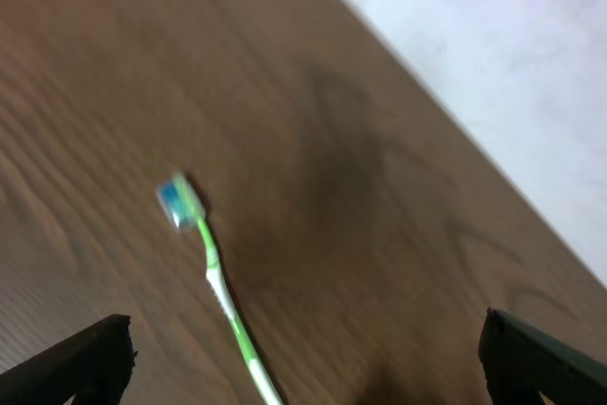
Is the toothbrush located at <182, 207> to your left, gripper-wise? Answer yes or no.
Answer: Yes
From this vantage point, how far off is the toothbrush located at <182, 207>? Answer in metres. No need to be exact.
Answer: 0.26m
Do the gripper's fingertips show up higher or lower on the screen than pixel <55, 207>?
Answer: Lower
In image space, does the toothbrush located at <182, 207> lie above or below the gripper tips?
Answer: Above
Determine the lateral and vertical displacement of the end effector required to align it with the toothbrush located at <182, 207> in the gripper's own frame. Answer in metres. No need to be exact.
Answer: 0.08m left, then 0.05m down
